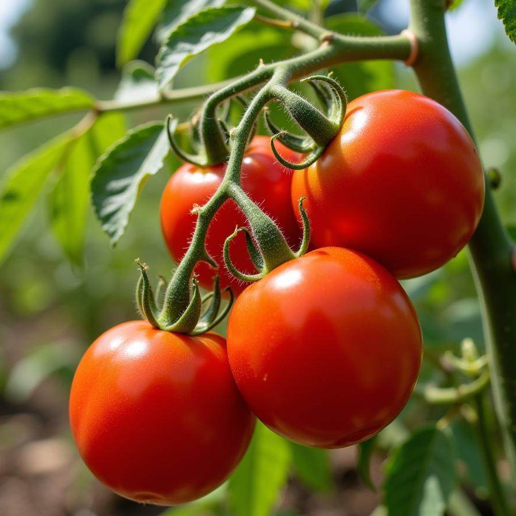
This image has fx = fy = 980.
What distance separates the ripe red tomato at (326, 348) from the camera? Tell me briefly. Estimated at 30.9 cm.
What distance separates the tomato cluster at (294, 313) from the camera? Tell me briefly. Estimated at 31.2 cm.
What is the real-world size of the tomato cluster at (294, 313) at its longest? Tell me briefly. Probably 16.6 cm.
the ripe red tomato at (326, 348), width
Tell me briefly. Looks like 6.3 cm.
